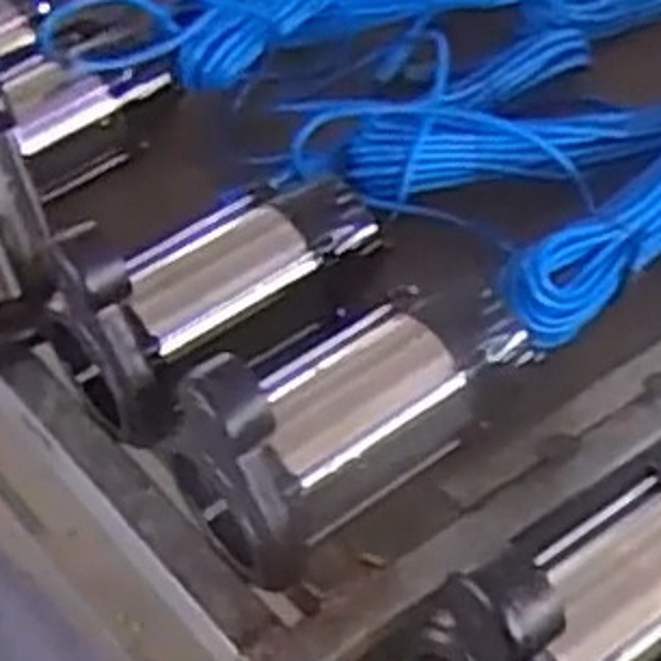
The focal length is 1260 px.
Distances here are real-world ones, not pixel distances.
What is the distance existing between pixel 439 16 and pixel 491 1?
5.1cm

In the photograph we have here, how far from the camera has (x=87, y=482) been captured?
2.829 feet

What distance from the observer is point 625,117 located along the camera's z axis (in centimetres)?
100.8

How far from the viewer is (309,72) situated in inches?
44.74

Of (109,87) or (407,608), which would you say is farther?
(109,87)

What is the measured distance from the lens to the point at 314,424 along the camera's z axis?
2.557 ft

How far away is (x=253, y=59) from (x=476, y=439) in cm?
45.3

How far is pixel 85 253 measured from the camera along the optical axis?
79.3 centimetres

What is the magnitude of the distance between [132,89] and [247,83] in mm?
117

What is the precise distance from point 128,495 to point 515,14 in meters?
0.58

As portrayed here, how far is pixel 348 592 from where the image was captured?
30.25 inches

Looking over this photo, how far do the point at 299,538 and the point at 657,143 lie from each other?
17.02 inches

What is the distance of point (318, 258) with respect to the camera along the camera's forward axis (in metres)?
0.90

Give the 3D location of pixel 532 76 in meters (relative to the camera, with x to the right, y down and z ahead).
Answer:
(0.176, -0.220, 1.111)

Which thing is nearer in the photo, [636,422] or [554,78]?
[636,422]

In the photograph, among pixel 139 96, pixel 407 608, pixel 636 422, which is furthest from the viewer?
pixel 139 96

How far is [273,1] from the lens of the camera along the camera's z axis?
1.08m

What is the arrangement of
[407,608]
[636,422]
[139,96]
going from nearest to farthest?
[407,608]
[636,422]
[139,96]

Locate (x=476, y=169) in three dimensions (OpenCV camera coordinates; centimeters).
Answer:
(11.5, -12.6, 100.1)

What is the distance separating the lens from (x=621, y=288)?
2.955 feet

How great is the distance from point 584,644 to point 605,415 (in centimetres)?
24.0

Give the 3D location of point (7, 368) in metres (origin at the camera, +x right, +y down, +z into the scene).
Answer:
(-0.241, 0.029, 0.946)

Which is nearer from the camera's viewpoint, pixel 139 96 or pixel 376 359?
pixel 376 359
